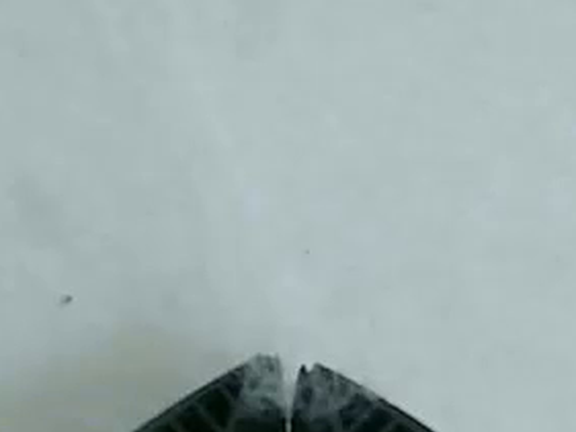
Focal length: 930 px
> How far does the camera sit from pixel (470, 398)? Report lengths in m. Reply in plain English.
Pixel (470, 398) lies at roughly 0.16 meters from the camera.
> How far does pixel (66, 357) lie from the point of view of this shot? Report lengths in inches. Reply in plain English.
The distance from the camera to pixel (66, 357) is 6 inches.
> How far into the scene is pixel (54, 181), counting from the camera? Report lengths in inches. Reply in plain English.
Relative to the camera, pixel (54, 181) sits at a depth of 6 inches.
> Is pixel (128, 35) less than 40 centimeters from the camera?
yes
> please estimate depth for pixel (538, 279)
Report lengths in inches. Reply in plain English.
The depth of pixel (538, 279) is 7 inches.
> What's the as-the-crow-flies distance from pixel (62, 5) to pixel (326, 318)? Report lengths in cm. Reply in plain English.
The segment joining pixel (62, 5) and pixel (326, 318) has a length of 7 centimeters.
